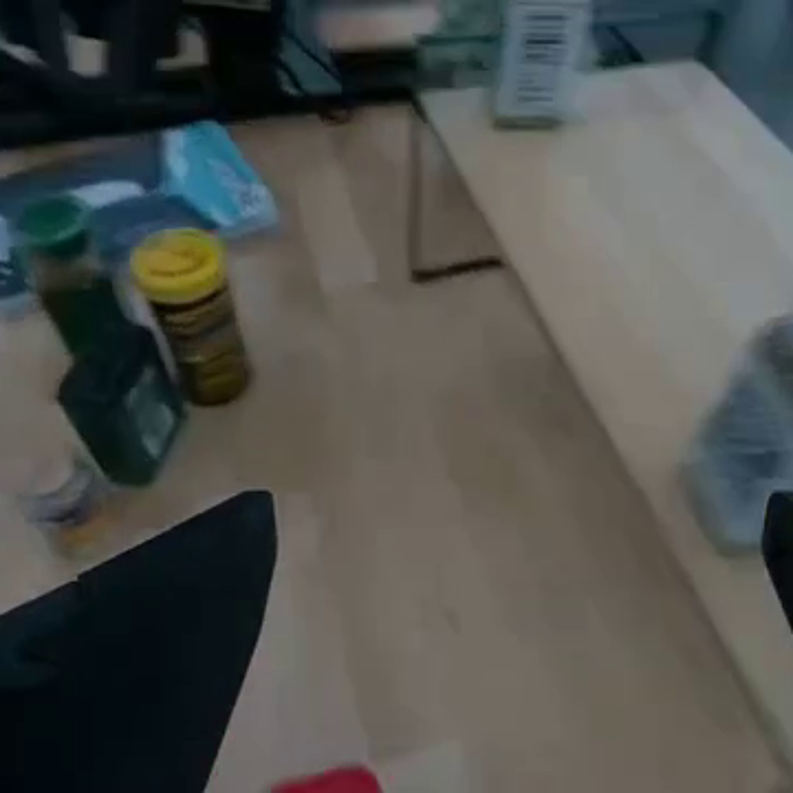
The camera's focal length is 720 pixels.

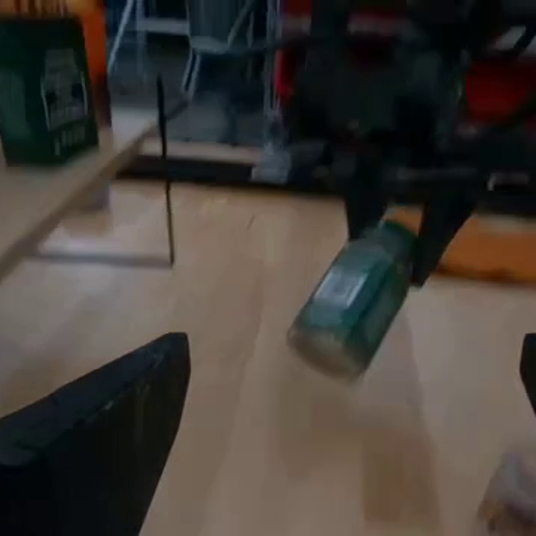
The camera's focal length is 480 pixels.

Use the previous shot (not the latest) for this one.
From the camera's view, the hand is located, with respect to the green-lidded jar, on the right.
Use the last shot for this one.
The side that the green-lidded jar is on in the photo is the right.
